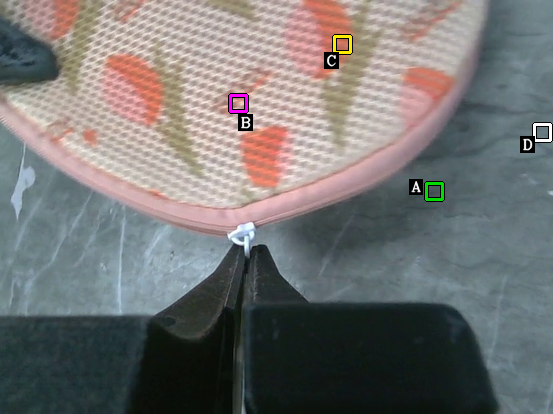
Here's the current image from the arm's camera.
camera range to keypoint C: 126 millimeters
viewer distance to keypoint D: 144 millimeters
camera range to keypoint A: 157 millimeters
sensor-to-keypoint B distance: 129 millimeters
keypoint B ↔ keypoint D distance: 115 millimeters
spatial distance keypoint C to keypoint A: 71 millimeters
